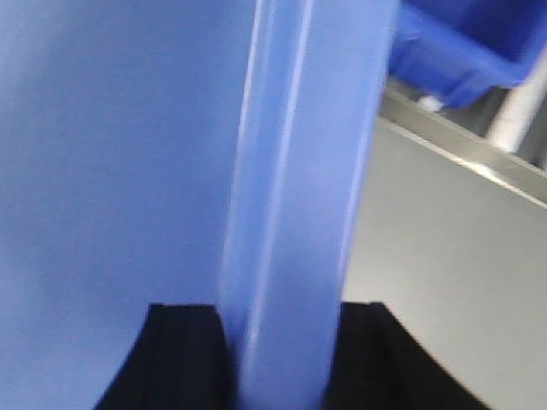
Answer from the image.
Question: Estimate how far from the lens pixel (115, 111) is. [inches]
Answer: 6.2 inches

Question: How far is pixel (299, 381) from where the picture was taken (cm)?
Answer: 9.6 centimetres

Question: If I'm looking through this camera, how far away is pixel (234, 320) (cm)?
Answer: 10.7 centimetres

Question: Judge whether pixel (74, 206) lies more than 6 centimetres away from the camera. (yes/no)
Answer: Yes

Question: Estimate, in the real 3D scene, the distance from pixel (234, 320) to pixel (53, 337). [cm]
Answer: 7.3 centimetres

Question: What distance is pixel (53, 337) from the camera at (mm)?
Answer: 159 millimetres

